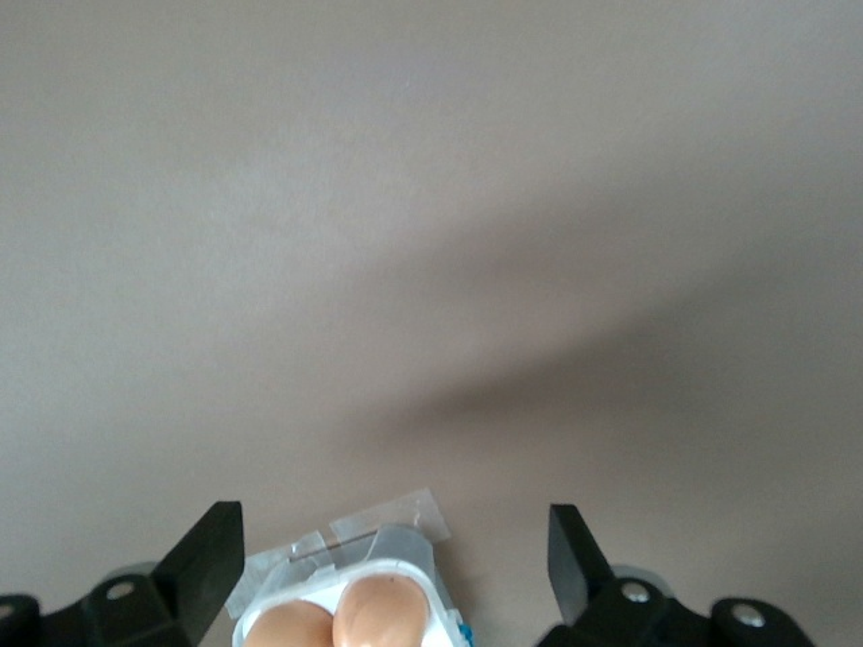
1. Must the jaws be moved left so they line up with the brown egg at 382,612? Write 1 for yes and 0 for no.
1
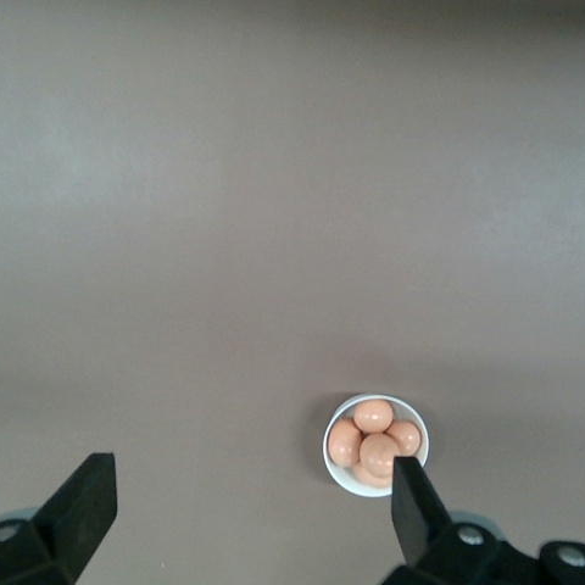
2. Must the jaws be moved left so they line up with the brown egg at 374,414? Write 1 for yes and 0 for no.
0
